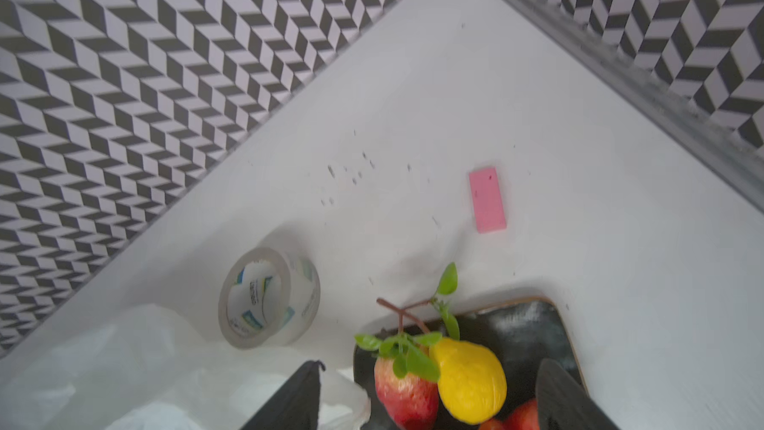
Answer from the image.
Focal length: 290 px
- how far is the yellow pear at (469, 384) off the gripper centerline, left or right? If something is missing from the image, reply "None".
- Right: 4.9 centimeters.
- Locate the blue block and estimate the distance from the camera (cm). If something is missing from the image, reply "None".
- None
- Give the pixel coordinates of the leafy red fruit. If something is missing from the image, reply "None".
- (406, 395)
